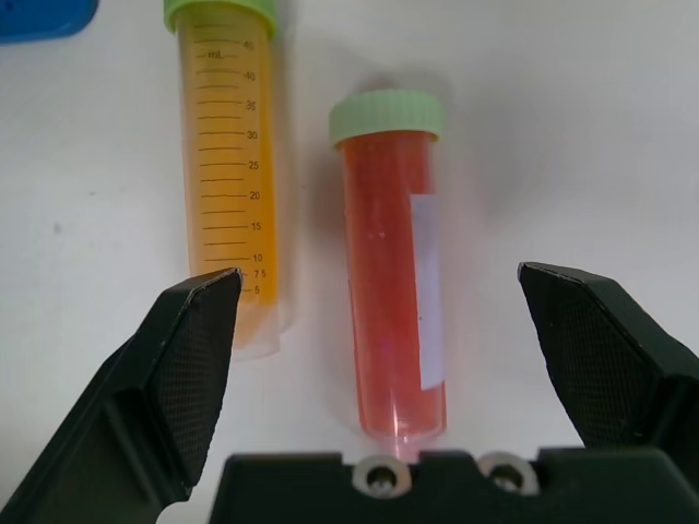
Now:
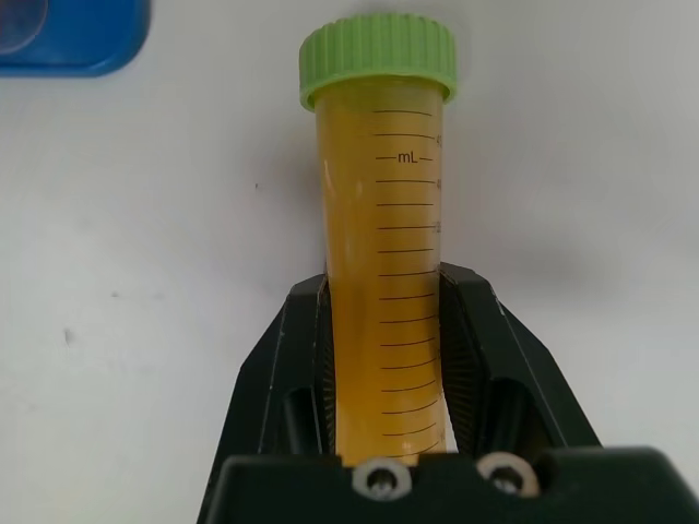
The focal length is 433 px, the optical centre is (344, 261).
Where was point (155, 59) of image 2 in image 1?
[106, 21]
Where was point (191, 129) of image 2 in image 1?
[135, 67]
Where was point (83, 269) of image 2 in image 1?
[67, 177]
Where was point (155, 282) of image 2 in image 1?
[119, 180]
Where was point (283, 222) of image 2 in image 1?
hidden
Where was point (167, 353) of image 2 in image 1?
[131, 232]
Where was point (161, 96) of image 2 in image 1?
[112, 47]
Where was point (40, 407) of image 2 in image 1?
[44, 284]
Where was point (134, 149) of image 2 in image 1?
[97, 86]
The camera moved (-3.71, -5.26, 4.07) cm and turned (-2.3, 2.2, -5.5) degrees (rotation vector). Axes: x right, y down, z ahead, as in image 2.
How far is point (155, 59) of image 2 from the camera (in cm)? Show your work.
Same point in image 1: (106, 21)
Lens distortion: small
With the camera's turn undone = (106, 21) rotated by (2.3, -2.2, 5.5) degrees = (104, -32)
Disparity in y = -32 - 59 = -91 px
Pixels from centre = -32 - 261 = -293 px
Depth = (focal length * move down - pixels from centre * move ahead) / disparity = (433 * (-5.26) - (-293) * 4.07) / (-91) = (-2277.58 - (-1192.51)) / (-91) = -1085.07 / (-91) = 11.9 cm
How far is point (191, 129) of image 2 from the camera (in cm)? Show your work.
Same point in image 1: (135, 67)
Lens distortion: small
With the camera's turn undone = (135, 67) rotated by (2.3, -2.2, 5.5) degrees = (131, 21)
Disparity in y = 21 - 129 = -108 px
Pixels from centre = 21 - 261 = -240 px
Depth = (focal length * move down - pixels from centre * move ahead) / disparity = (433 * (-5.26) - (-240) * 4.07) / (-108) = (-2277.58 - (-976.8)) / (-108) = -1300.78 / (-108) = 12.0 cm
